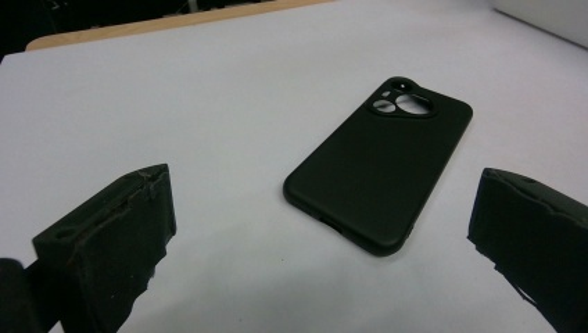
Q1. how wide is the black phone case at pixel (x=377, y=178), more than 13 cm? Answer in JSON.
A1. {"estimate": false}

Q2. From the camera, how far is the black phone case at pixel (x=377, y=178)? I need it in centimetres. Roughly is fine. Answer in JSON.
A2. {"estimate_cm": 19}

